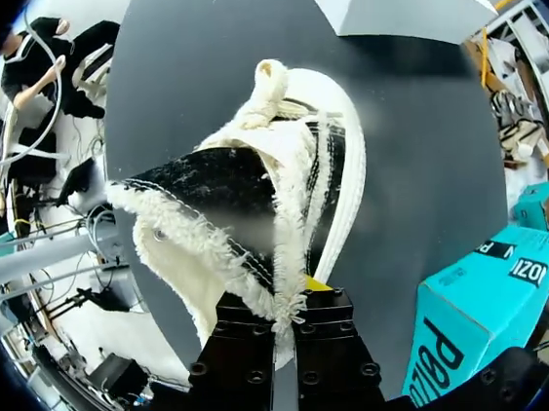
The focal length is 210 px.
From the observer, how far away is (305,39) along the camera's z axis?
20.4cm

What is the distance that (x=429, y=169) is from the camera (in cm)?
21.2

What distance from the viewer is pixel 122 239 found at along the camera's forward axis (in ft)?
0.804

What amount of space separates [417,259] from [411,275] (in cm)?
2.3

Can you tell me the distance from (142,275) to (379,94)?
1.343 feet

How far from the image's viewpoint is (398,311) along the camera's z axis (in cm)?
23.2

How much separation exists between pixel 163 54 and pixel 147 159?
168mm

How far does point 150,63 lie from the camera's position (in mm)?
218

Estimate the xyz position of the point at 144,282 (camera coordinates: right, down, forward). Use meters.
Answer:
(-0.196, 0.117, 0.249)

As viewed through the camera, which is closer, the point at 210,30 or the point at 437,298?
the point at 437,298

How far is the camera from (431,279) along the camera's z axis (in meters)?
0.217

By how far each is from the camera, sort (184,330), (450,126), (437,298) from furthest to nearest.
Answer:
(184,330), (450,126), (437,298)

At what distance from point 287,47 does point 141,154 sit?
0.237 m

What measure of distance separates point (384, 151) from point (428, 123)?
9.1 cm

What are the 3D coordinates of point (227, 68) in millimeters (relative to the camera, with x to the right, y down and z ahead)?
(-62, -171, 214)

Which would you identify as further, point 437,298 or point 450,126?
point 450,126

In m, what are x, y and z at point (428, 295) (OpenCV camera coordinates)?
(0.204, 0.126, 0.200)

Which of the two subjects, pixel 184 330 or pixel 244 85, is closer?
pixel 244 85

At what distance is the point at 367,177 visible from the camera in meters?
0.219

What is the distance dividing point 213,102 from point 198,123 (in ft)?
0.100

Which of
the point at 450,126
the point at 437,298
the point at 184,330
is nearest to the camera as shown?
the point at 437,298

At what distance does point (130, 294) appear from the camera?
0.733 meters

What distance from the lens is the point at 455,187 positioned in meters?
0.210
